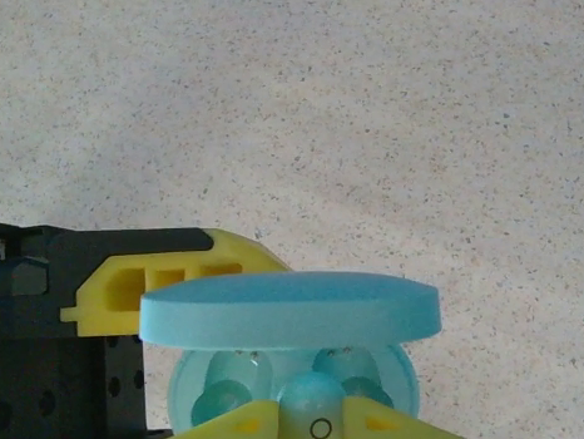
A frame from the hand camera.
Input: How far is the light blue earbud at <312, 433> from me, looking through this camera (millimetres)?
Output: 88 millimetres
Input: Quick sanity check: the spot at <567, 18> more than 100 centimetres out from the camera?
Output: no
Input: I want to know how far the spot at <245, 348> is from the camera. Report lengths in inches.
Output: 3.1 inches
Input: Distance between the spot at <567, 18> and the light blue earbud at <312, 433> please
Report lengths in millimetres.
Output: 431 millimetres
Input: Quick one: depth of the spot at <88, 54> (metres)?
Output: 0.501 metres
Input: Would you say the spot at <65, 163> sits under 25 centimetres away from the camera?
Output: no
